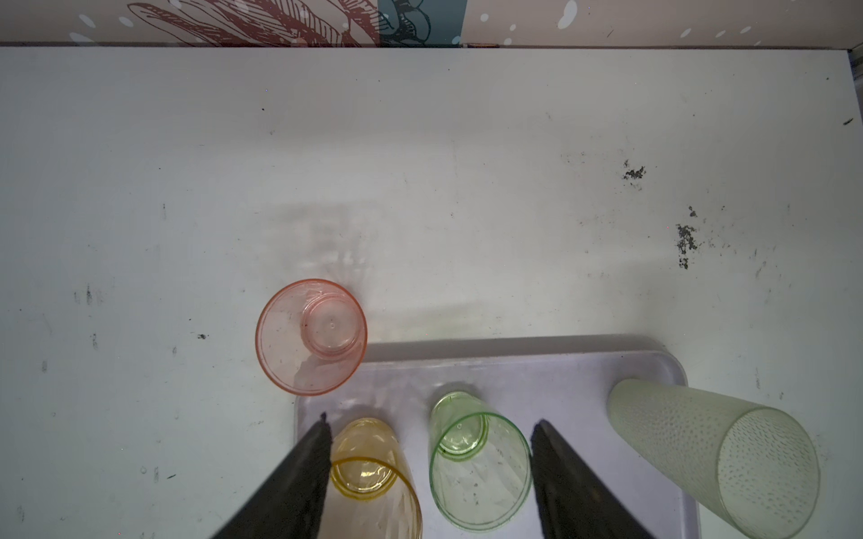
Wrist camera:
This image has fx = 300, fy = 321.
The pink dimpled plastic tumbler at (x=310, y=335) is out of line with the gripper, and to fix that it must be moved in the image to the right.
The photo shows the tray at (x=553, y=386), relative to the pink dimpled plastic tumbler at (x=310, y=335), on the right.
